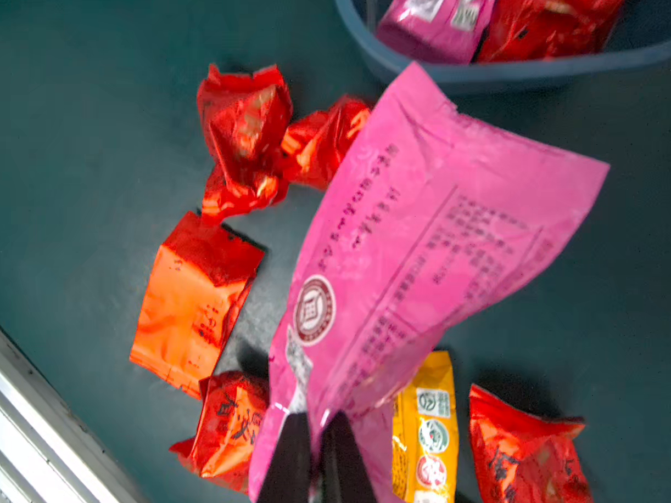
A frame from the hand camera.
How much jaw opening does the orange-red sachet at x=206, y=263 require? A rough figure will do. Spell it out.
six centimetres
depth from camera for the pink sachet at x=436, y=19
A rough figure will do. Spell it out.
eighteen centimetres
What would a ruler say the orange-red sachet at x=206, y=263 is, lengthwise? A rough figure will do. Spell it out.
ten centimetres
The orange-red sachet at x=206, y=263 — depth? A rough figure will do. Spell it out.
twenty-two centimetres
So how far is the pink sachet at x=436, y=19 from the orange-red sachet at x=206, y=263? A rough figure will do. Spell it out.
seventeen centimetres
